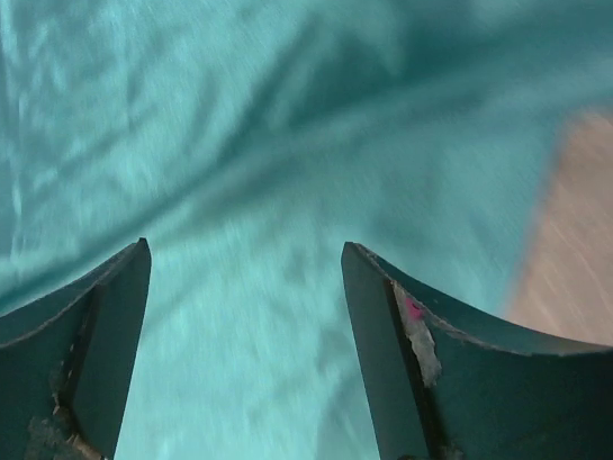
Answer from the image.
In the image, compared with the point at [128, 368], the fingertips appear higher.
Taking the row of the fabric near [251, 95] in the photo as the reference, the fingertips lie below it.
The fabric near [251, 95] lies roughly 70 mm from the fingertips.
